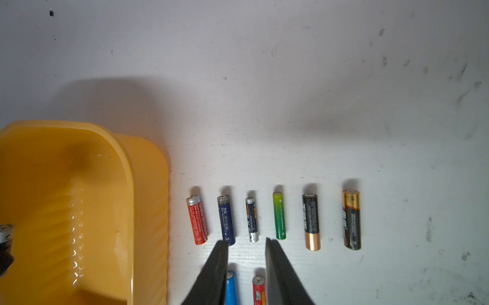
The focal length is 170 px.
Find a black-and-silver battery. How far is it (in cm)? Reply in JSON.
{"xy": [250, 200], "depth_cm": 17.3}
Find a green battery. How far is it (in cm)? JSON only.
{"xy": [277, 195], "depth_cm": 16.8}
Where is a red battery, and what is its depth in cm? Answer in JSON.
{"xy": [197, 219], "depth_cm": 18.2}
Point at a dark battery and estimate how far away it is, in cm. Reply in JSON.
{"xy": [223, 199], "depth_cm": 17.5}
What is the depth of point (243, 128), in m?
0.18
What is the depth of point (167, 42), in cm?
19.3
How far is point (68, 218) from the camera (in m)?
0.22
